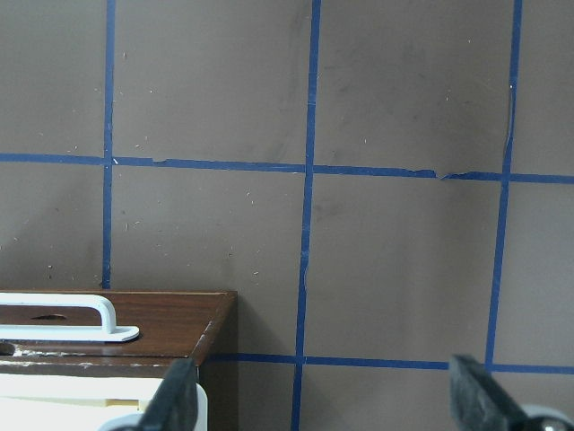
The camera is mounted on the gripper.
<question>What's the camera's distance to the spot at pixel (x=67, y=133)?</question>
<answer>50.4 centimetres.</answer>
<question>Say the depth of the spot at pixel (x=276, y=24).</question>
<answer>I'd say 49.0 centimetres.</answer>
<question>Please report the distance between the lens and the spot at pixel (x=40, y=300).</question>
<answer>The spot at pixel (x=40, y=300) sits about 38.8 centimetres away.</answer>
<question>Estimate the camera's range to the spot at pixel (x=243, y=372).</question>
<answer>It's roughly 52.7 centimetres from the lens.</answer>
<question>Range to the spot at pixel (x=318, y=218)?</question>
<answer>I'd estimate 51.0 centimetres.</answer>
